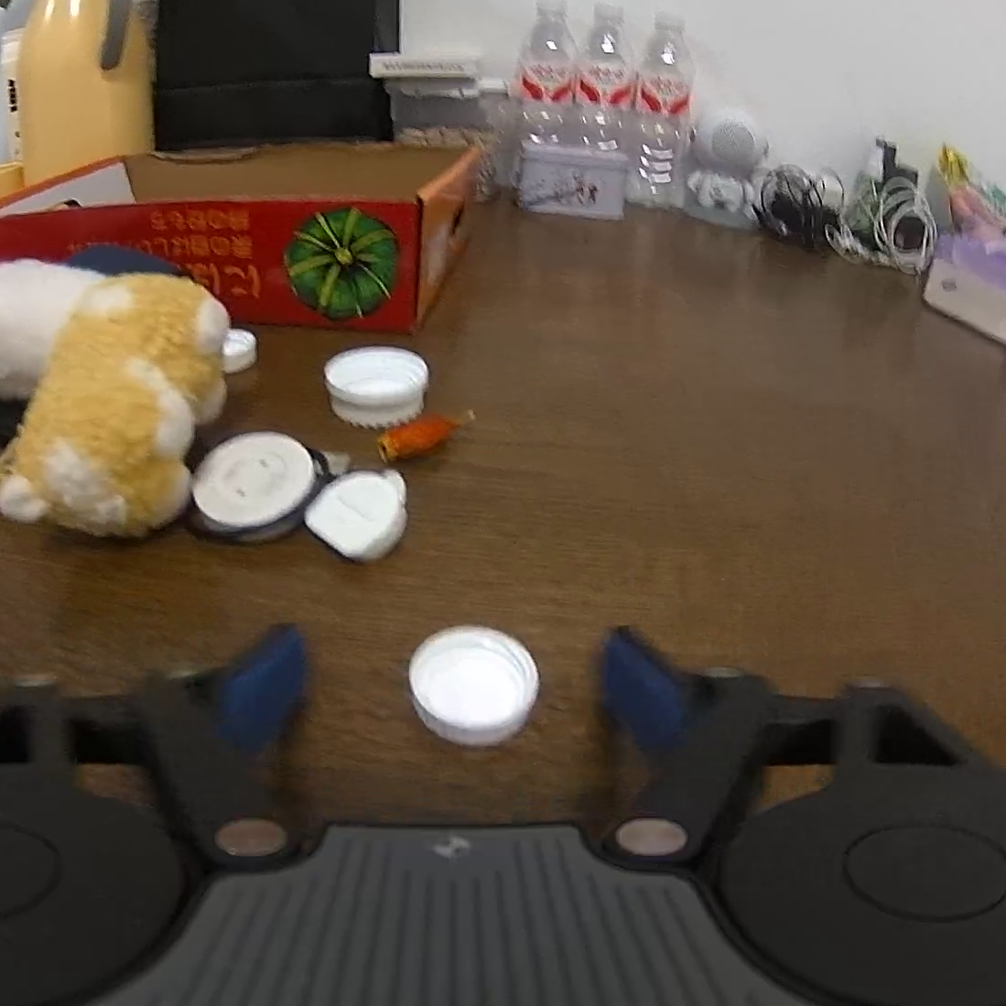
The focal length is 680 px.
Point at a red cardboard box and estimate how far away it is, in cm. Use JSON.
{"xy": [328, 235], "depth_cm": 31.6}
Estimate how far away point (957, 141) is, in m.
0.599
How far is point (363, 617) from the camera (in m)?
0.183
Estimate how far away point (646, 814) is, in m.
0.061
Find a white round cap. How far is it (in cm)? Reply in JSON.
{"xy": [476, 681], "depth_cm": 15.5}
